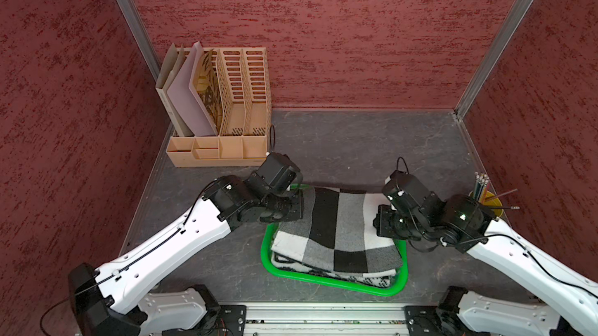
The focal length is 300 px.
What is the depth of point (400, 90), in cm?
119.9
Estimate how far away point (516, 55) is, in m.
0.956
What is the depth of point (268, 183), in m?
0.532
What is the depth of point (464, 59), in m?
1.088
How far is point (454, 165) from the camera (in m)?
1.069
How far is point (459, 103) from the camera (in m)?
1.238
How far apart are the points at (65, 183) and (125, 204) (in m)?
0.259
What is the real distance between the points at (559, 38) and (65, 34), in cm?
124.1
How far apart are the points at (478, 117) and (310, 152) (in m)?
0.671
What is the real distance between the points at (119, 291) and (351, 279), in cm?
53.0
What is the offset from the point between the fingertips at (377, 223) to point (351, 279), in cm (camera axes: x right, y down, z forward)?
-6.1, 14.6, 2.1
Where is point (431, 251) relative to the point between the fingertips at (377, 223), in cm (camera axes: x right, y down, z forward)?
7.1, 1.2, -14.8
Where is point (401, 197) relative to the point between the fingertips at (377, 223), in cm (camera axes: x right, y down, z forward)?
-0.3, -10.2, -19.0
